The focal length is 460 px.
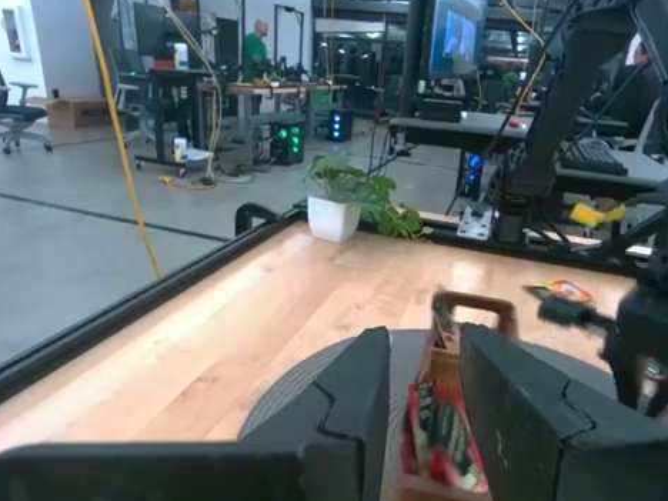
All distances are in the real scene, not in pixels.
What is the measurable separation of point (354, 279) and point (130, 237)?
2.736 m

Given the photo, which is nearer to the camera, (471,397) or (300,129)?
(471,397)

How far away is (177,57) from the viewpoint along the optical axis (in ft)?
12.349

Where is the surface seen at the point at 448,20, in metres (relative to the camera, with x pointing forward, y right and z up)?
(1.243, 0.316, 0.629)

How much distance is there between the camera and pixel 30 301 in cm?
221.2

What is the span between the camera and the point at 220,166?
4670mm

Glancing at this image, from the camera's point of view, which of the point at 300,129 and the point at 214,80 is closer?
the point at 214,80

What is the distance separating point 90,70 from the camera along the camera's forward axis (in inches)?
206.85

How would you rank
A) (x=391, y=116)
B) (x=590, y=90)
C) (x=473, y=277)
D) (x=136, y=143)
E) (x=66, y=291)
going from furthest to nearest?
(x=136, y=143) → (x=66, y=291) → (x=391, y=116) → (x=473, y=277) → (x=590, y=90)

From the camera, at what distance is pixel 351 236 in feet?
2.547

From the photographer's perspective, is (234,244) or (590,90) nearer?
(590,90)

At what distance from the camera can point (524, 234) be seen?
2.422ft

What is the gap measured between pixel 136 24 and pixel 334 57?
1713mm

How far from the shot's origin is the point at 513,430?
2.77 inches

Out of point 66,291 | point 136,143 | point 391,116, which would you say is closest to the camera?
point 391,116

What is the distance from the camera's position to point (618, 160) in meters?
1.224

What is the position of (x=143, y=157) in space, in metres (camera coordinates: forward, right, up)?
(4.571, -1.792, 0.879)

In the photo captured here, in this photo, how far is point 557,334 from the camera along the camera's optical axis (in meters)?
0.498

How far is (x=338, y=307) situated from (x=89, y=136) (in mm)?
5719

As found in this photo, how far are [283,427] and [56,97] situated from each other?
5.988m

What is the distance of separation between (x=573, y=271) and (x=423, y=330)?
32.6 cm

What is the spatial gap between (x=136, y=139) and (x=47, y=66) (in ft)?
3.643

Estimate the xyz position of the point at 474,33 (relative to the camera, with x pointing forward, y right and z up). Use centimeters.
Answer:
(143.9, 44.9, 69.2)
